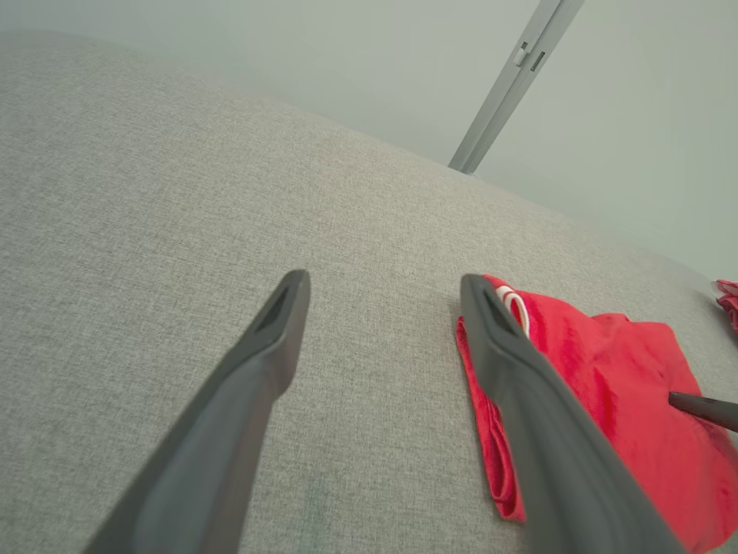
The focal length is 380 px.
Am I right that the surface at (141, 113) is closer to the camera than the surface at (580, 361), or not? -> No.
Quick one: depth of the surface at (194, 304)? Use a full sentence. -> In camera coordinates, the surface at (194, 304) has a depth of 19.4 cm.
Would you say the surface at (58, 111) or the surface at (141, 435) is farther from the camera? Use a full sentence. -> Out of the surface at (58, 111) and the surface at (141, 435), the one further from the camera is the surface at (58, 111).
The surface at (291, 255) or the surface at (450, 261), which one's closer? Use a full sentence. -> Checking the surface at (450, 261) against the surface at (291, 255), the one with less depth is the surface at (291, 255).
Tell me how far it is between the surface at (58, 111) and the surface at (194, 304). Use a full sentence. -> A straight line from the surface at (58, 111) to the surface at (194, 304) would be 19.5 cm long.
